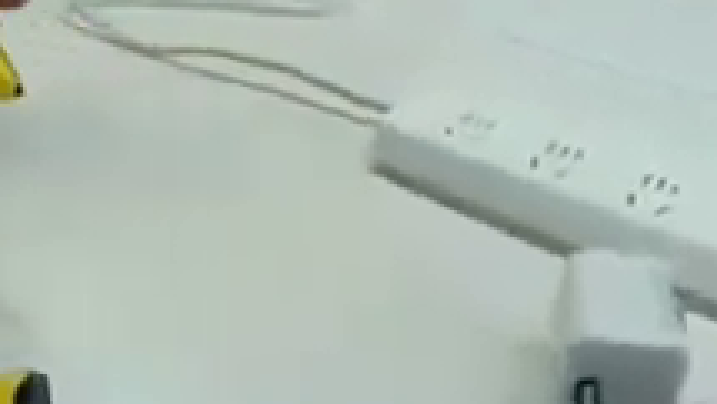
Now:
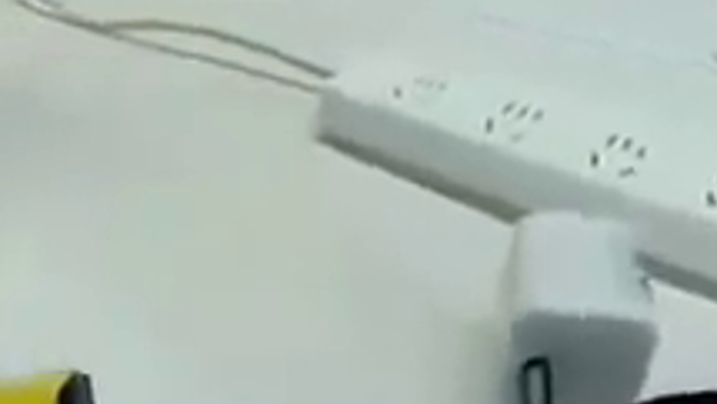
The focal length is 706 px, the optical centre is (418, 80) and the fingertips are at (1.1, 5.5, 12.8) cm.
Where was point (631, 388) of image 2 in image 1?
out of view
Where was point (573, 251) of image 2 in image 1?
[620, 285]
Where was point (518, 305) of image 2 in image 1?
[571, 332]
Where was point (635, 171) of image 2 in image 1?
[669, 209]
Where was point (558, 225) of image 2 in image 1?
[605, 261]
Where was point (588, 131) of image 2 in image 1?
[625, 170]
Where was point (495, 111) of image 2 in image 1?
[539, 150]
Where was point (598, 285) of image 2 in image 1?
[642, 315]
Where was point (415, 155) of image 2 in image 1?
[467, 190]
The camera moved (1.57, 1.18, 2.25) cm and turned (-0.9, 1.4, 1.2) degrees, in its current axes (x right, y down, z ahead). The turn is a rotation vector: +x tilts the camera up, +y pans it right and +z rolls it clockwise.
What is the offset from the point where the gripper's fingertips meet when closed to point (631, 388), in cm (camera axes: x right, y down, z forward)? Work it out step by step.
Match in image 1: out of view, so can't triangulate
Depth by eye ~ 15.2 cm
Right of the camera ~ 5.1 cm
Down from the camera ~ 7.4 cm
Offset = (right, down, depth) - fingertips = (5.1, 7.4, 15.2) - (1.1, 5.5, 12.8) = (4.0, 1.9, 2.4) cm
Is that point where the fingertips would close? no
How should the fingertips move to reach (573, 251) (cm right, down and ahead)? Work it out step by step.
Match in image 1: (620, 285)
Lens distortion: too large to triangulate
Depth by eye ~ 16.6 cm
Right of the camera ~ 3.8 cm
Down from the camera ~ 4.2 cm
Offset = (right, down, depth) - fingertips = (3.8, 4.2, 16.6) - (1.1, 5.5, 12.8) = (2.7, -1.3, 3.8) cm
Is that point where the fingertips would close? no
